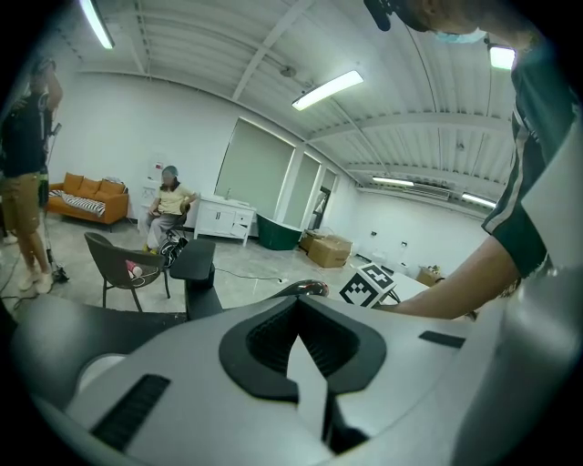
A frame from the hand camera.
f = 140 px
The z-distance from the camera to pixel [226, 142] is 2.3 m.
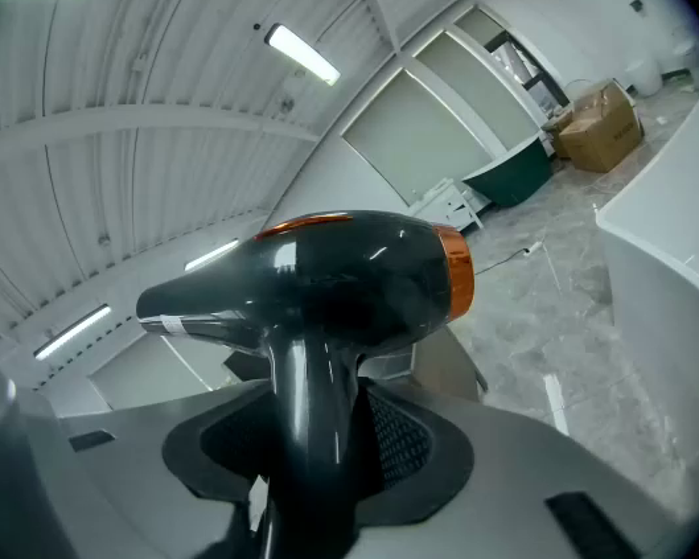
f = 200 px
The z-distance from the camera to pixel [357, 165] is 3.2 m.
